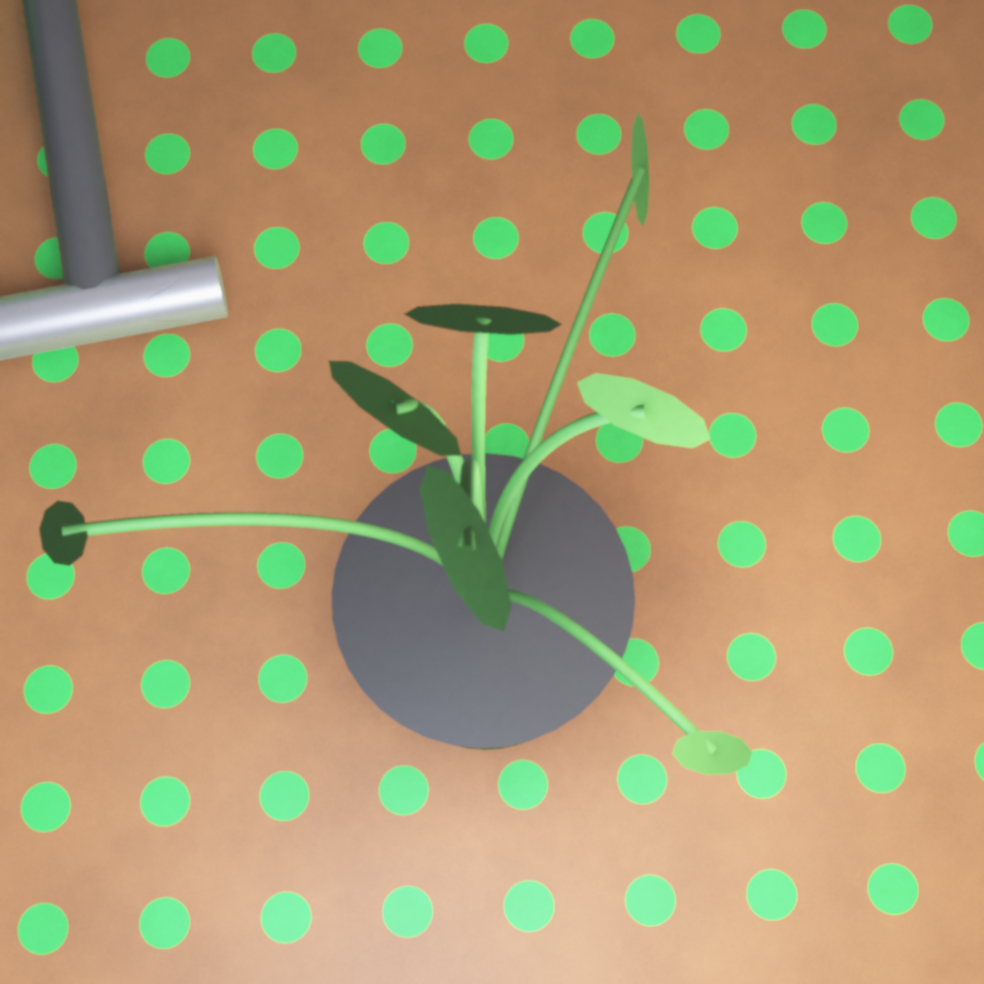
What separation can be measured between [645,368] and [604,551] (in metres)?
0.152

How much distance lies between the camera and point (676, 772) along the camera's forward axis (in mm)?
820

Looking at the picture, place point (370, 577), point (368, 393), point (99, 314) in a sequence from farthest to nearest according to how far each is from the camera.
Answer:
point (99, 314)
point (370, 577)
point (368, 393)

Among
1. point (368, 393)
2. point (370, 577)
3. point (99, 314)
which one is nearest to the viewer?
point (368, 393)

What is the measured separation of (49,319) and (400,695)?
0.250 m

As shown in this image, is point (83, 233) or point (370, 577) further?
point (83, 233)

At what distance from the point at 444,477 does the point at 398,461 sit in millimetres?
401

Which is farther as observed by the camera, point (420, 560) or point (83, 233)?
point (83, 233)

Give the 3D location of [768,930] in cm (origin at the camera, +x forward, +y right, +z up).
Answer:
(80.1, 11.1, -17.6)

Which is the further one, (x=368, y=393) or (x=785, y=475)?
(x=785, y=475)

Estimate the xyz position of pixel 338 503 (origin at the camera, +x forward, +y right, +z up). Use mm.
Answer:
(856, -66, -5)

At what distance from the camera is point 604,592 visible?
2.422ft

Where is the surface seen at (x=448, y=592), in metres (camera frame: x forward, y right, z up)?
(0.739, -0.016, -0.037)

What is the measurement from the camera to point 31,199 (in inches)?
35.42

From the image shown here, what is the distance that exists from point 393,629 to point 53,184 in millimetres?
283

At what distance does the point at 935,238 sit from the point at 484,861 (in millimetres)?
340

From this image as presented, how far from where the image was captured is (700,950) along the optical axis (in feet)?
2.620

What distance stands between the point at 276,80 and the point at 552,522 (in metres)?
0.290

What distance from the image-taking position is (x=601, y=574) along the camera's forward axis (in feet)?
2.429

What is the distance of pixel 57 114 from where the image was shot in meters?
0.884

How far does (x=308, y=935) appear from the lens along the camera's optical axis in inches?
31.57

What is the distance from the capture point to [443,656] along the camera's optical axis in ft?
2.401

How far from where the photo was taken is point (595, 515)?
747 mm
